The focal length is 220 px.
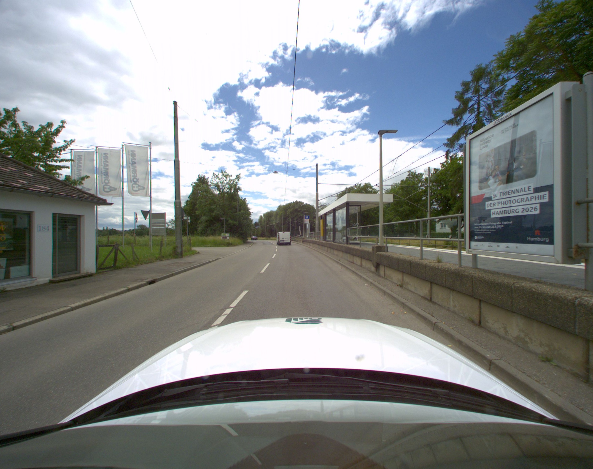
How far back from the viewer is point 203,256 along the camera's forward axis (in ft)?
51.5

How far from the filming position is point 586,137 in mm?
2249

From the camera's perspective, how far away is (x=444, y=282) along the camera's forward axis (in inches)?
152

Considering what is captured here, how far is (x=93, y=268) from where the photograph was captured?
26.8 ft

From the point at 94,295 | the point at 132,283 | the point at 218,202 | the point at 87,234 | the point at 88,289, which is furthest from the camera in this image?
the point at 218,202

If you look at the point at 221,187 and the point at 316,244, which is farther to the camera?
the point at 221,187

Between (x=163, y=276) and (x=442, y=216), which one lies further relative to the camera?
(x=163, y=276)

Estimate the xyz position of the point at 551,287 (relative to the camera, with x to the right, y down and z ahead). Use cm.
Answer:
(265, 56, 234)

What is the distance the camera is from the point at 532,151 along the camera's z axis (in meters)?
2.56

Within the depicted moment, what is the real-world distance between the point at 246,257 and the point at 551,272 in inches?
588

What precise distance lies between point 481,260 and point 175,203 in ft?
50.2

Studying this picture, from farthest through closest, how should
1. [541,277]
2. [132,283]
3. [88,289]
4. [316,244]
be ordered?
[316,244], [132,283], [88,289], [541,277]

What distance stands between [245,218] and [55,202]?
34.2 metres

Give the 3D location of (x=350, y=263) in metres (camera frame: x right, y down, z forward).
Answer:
(2.33, 1.38, 10.34)

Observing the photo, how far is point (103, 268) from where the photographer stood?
8.67 metres

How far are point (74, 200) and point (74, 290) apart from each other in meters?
3.03

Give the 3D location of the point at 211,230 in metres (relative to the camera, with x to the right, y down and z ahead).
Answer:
(-15.90, -0.51, 39.73)

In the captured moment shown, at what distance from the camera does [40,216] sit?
655 cm

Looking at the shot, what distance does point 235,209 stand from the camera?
4456 cm

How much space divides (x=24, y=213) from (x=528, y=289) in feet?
36.1

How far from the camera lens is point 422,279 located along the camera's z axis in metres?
4.77

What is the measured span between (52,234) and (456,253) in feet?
35.5

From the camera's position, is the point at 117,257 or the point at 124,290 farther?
the point at 117,257
